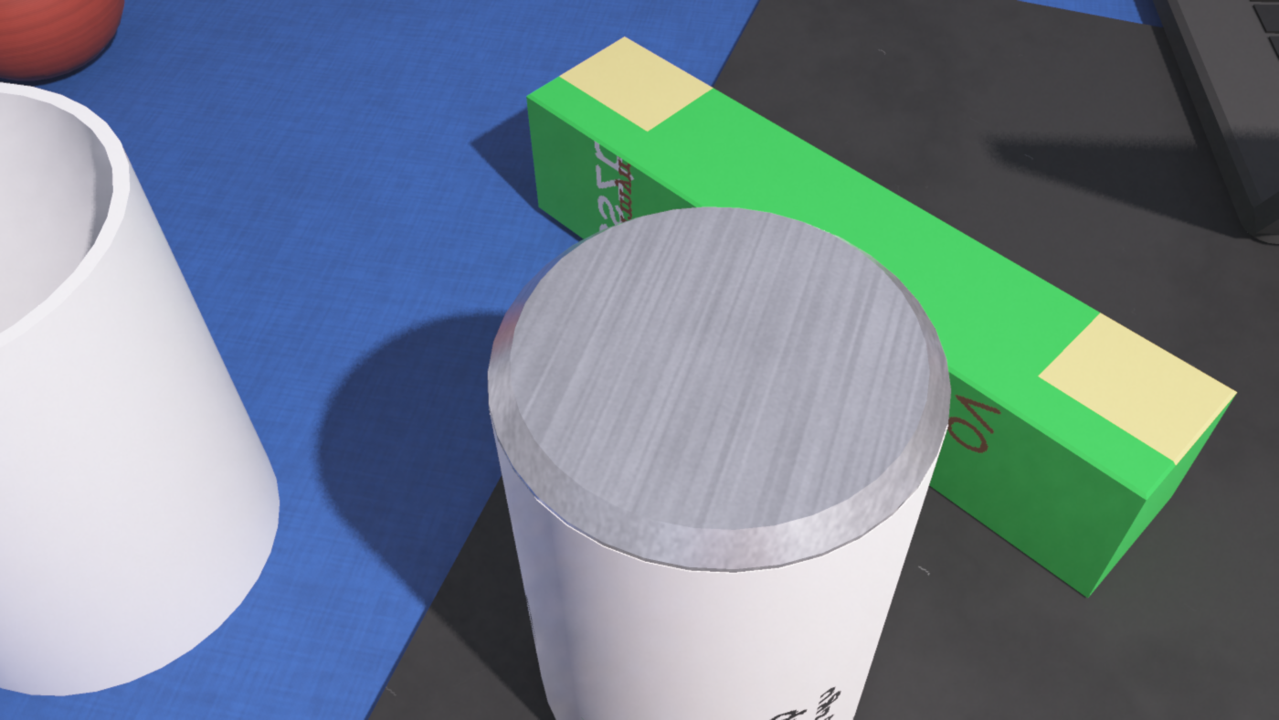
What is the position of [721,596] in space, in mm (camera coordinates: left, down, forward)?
(-12, 34, 167)

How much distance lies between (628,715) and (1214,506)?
170 millimetres

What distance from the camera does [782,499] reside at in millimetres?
164

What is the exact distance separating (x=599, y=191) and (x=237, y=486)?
0.130 metres

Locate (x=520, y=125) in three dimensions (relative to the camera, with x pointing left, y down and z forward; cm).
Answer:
(4.1, -8.1, 39.4)

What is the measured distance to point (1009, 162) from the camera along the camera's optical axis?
1.227 ft

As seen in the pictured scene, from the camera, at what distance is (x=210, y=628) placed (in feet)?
0.899

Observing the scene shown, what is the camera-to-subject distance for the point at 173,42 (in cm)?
42.9

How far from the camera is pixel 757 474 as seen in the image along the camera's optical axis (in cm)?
16.7

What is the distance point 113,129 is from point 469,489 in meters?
0.203

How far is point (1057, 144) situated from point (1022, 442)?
15.9cm

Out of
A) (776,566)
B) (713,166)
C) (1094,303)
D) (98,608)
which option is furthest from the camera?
(1094,303)

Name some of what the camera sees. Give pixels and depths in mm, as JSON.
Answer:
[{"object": "can", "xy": [713, 464], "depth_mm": 168}]

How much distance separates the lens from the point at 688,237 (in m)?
0.198

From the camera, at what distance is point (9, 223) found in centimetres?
26.3

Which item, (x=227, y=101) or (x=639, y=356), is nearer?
(x=639, y=356)

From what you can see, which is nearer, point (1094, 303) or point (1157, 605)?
point (1157, 605)

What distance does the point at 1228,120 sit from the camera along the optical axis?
367mm
